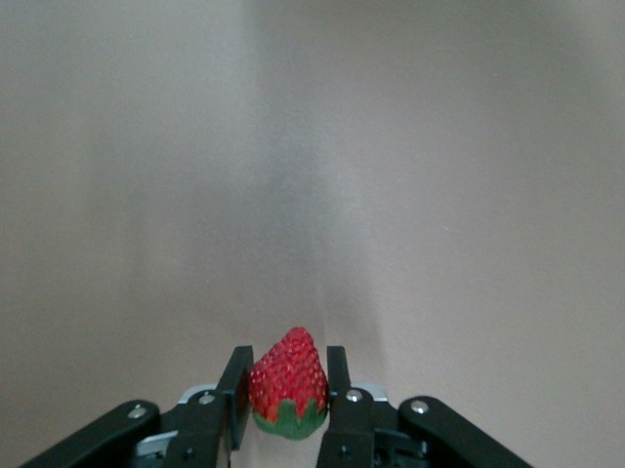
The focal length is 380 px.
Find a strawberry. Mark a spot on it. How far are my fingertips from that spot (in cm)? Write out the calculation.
Where the fingertips would meet: pixel (290, 372), depth ≈ 16.4 cm
Strawberry: pixel (287, 377), depth ≈ 13.5 cm
Ahead = object depth - fingertip depth = 13.5 - 16.4 = -2.9 cm
Right of the fingertips ≈ 0.1 cm
Down from the fingertips ≈ -0.9 cm
Total distance = sqrt(ahead^2 + right^2 + down^2) = sqrt((-2.9)^2 + 0.1^2 + (-0.9)^2) = 3.0 cm
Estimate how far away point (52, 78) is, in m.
0.22
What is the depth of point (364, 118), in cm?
21.9
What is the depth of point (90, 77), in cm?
21.8
